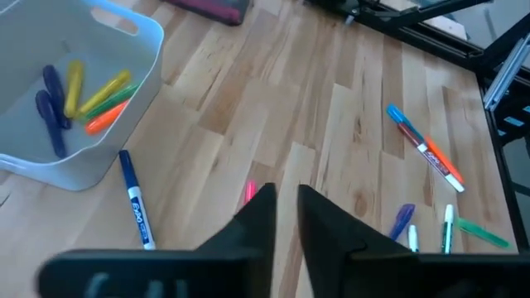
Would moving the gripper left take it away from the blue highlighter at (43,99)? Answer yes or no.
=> No.
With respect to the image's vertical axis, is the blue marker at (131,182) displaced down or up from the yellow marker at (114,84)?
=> down
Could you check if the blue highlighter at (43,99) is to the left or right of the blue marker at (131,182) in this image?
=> left
